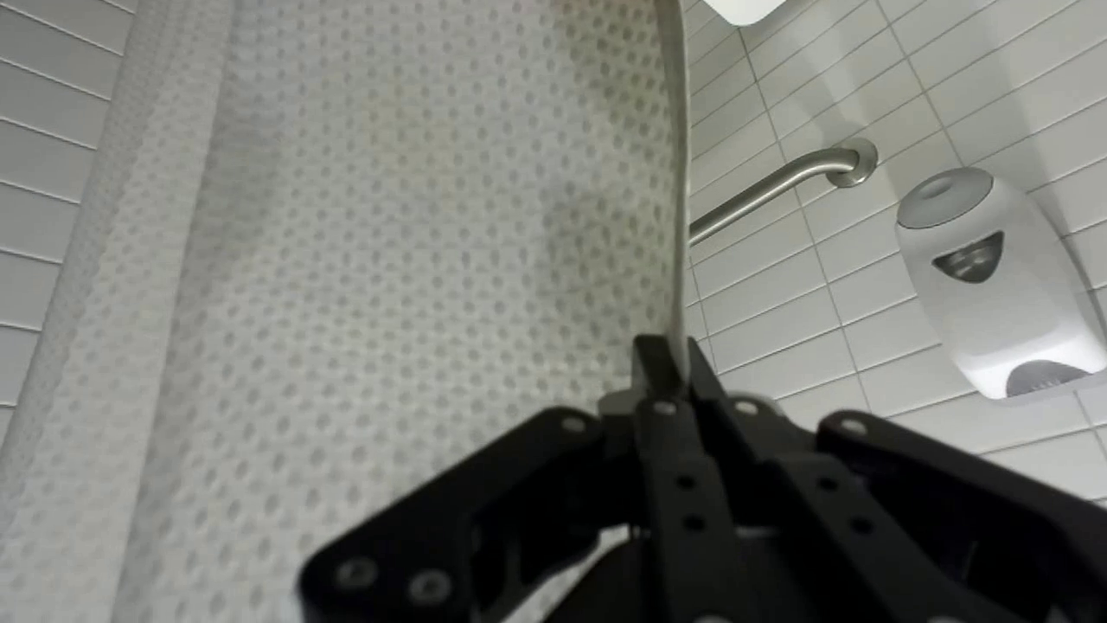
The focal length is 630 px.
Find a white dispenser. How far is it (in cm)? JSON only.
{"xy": [995, 298], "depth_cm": 74.3}
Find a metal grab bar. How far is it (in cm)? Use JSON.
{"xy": [770, 189], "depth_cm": 107.3}
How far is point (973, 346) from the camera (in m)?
0.75
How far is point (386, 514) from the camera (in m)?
0.09
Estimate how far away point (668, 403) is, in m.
0.13
